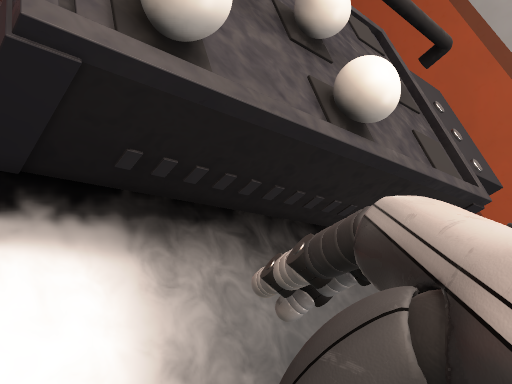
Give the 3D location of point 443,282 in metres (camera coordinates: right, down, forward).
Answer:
(0.035, 0.017, 0.081)

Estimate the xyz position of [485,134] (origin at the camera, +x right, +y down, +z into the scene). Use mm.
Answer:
(1234, -309, 2354)

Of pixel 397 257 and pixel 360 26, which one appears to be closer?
pixel 397 257

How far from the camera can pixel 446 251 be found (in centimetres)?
8.7

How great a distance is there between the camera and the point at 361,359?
0.261 ft

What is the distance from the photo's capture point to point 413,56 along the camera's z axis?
108.61 inches

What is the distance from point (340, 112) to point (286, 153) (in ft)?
0.570

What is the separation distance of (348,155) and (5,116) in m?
0.500

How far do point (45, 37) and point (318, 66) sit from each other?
0.578 meters

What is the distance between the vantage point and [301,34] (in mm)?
895

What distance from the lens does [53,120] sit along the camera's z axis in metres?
0.499

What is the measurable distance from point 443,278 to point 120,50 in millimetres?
436

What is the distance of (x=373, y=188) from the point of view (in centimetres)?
86.5

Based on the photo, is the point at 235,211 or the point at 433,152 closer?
the point at 235,211

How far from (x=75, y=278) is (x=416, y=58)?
269.9 centimetres

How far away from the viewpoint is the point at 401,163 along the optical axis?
817 millimetres

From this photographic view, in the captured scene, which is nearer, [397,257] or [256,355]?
[397,257]

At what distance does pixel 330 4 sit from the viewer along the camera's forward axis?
0.836m

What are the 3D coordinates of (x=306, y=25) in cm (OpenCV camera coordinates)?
(10.0, -33.1, 86.9)

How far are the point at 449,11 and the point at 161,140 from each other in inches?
103.36

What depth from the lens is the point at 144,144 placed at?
57.5 centimetres

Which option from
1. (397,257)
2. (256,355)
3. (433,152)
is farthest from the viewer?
(433,152)

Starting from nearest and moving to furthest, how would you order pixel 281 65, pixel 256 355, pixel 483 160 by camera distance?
pixel 256 355 → pixel 281 65 → pixel 483 160
